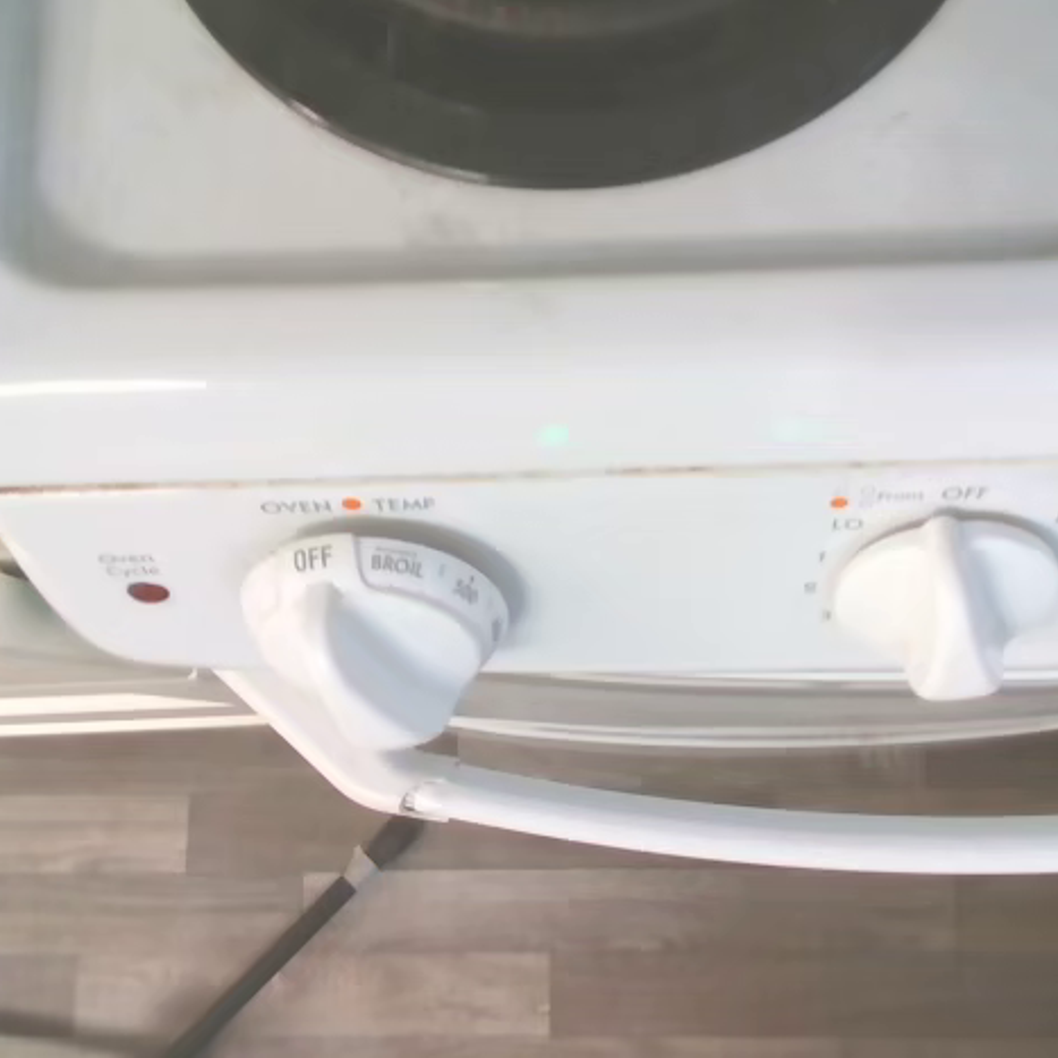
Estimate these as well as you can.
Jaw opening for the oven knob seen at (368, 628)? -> 2.2 in
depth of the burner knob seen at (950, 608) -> 11.3 in
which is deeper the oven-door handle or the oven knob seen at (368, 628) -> The oven-door handle
